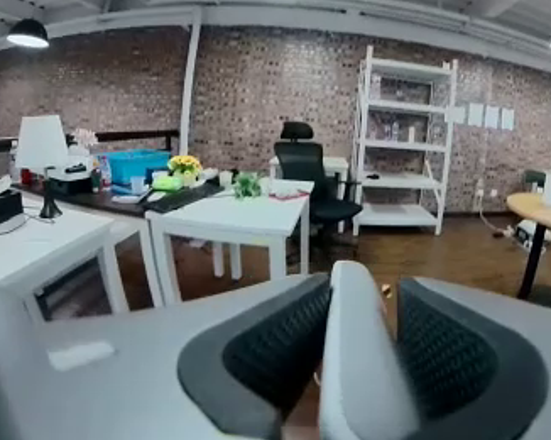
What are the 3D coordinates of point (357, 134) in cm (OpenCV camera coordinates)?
(95.9, -101.9, 286.3)

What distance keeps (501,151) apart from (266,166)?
3.341 metres

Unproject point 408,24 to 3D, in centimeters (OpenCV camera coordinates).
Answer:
(152.0, -241.1, 225.2)

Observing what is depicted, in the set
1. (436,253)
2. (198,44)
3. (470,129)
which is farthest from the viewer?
(198,44)

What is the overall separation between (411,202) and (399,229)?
0.547 metres

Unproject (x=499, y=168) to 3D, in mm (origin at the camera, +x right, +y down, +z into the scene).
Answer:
(3119, -574, 2653)

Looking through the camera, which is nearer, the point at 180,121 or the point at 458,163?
the point at 458,163

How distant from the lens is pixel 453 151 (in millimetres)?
2725

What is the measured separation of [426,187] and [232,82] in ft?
8.889

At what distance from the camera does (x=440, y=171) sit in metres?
2.854

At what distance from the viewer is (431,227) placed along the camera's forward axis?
9.157ft

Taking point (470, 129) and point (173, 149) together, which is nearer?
point (470, 129)

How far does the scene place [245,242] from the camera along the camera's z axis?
1.045 meters

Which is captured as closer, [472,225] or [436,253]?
[436,253]

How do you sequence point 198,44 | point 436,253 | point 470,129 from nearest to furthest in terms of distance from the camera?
point 436,253 → point 470,129 → point 198,44

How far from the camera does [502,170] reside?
2.650m

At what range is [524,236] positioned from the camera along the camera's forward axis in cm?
206.3

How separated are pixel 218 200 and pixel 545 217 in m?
1.745

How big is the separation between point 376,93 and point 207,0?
7.777 ft

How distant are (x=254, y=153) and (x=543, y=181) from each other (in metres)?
4.035

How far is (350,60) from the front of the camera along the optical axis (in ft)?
8.650

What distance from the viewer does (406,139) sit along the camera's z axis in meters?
2.774

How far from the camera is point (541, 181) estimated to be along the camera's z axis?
224.2cm
